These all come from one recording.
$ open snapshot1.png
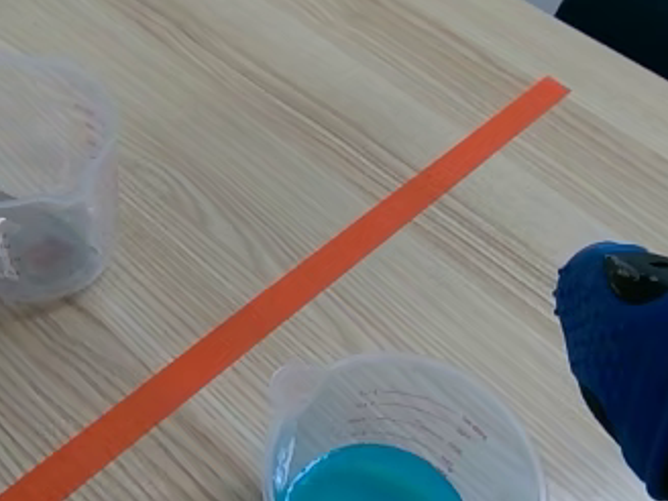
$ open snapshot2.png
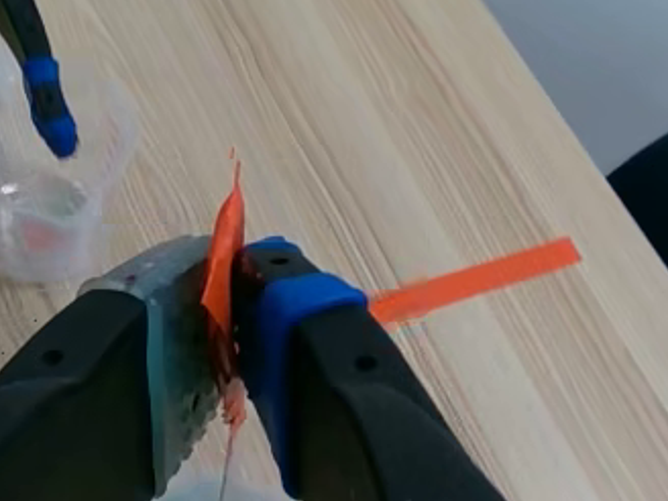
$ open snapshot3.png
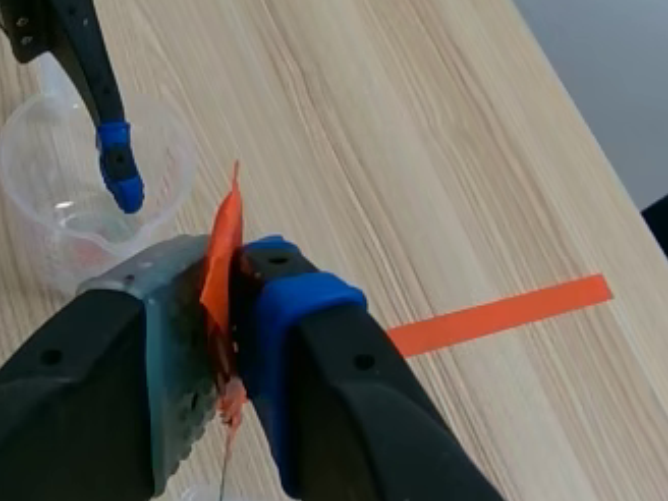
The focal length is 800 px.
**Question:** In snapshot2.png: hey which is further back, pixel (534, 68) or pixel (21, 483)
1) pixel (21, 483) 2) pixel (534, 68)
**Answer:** 2)

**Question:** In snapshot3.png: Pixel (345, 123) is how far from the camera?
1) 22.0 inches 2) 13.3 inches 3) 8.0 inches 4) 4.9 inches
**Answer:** 1)

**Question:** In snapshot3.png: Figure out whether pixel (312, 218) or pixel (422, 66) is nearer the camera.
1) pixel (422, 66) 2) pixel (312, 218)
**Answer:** 2)

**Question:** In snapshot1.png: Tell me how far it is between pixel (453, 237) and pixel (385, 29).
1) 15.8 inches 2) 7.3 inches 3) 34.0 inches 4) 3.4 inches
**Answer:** 2)

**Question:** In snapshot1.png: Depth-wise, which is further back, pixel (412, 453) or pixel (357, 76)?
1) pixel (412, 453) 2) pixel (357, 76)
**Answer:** 2)

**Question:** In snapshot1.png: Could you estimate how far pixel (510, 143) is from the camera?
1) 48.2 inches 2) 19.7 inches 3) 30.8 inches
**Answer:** 2)

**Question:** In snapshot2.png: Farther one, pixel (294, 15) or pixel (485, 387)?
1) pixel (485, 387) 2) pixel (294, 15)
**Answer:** 2)

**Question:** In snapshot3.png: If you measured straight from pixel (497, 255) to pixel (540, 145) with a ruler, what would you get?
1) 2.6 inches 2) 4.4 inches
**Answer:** 2)

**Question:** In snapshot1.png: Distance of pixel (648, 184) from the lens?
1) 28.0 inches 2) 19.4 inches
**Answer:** 2)

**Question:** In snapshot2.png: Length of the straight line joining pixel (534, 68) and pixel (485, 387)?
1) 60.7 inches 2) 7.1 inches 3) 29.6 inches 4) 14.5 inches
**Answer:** 3)

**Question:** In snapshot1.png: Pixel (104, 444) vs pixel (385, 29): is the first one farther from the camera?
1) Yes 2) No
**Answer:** 2)

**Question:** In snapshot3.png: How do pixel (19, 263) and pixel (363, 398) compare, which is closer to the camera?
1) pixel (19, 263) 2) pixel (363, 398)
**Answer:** 2)

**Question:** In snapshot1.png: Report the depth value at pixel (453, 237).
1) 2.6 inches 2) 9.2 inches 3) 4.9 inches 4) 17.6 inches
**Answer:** 4)

